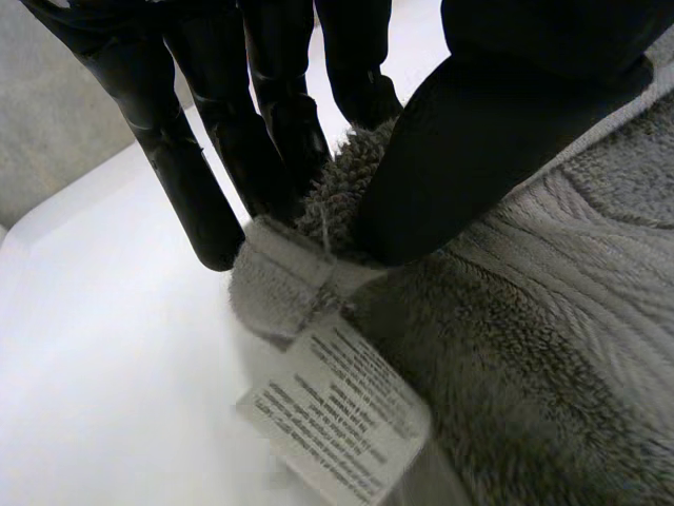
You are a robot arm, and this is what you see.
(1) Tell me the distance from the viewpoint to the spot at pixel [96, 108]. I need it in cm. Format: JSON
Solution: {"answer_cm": 56}
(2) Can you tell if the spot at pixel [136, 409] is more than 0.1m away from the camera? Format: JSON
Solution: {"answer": true}
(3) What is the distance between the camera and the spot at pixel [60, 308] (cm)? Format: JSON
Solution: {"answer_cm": 33}
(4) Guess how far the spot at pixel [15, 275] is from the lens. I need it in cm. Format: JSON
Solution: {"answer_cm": 42}
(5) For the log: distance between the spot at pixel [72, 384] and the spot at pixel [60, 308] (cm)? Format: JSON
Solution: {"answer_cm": 10}
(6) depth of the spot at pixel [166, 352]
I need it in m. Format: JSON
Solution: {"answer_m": 0.23}
